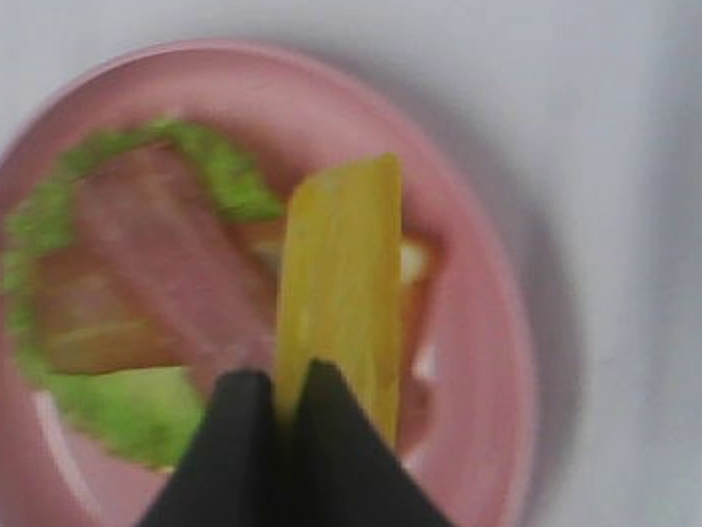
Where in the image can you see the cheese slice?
(341,277)

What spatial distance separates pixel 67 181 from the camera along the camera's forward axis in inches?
13.37

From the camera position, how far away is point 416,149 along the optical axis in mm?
314

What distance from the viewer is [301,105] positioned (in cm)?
33.0

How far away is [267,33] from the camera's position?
13.60 inches

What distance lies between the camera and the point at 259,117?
0.337 metres

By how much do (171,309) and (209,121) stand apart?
6.9 cm

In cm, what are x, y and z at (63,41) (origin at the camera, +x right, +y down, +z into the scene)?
(-10.9, -8.5, 36.9)

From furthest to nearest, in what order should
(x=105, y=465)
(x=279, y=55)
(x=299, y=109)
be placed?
(x=105, y=465) → (x=299, y=109) → (x=279, y=55)

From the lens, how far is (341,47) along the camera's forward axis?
0.337 metres

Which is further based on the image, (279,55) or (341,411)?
(279,55)

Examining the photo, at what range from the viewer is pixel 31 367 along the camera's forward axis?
341mm

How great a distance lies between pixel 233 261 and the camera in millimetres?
312

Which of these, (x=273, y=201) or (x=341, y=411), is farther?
(x=273, y=201)

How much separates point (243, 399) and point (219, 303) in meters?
0.209

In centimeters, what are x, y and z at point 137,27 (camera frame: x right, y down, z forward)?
(-7.9, -8.7, 36.0)

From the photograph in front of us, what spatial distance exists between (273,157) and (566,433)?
5.02 inches
